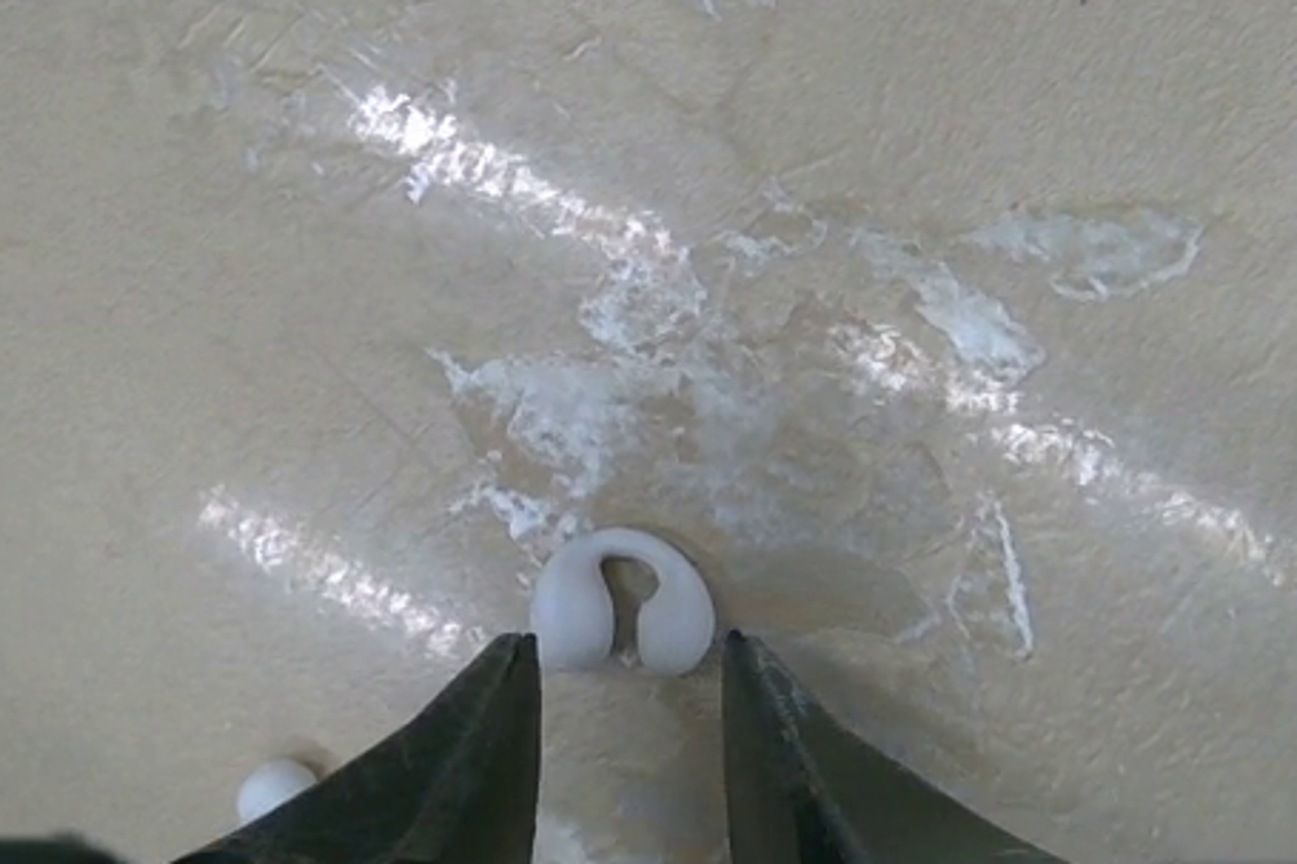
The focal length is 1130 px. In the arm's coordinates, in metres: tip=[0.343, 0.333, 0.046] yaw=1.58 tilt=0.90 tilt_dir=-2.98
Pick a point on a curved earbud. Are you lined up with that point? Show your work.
Curved earbud: pixel (574, 614)
Spot straight below the gripper: (662, 641)
Offset right in the picture ≈ -0.013 m
Offset up in the picture ≈ 0.004 m
Picture right, in the arm's axes = (cos(yaw), sin(yaw)) = (cos(1.58), sin(1.58)) = (-0.009, 1.000)
Picture up, in the arm's axes = (-sin(yaw), cos(yaw)) = (-1.000, -0.009)
Move = offset right × picture right + offset up × picture up = -0.013 × (-0.009, 1.000) + 0.004 × (-1.000, -0.009) = (-0.004, -0.013) m
Target = tip + move = (0.343, 0.333) + (-0.004, -0.013) = (0.339, 0.320) m
Distance to move = √((-0.004)² + (-0.013)²) = 0.014 m
Lined up (within 0.02 m)? 0.014 < 0.02, so yes
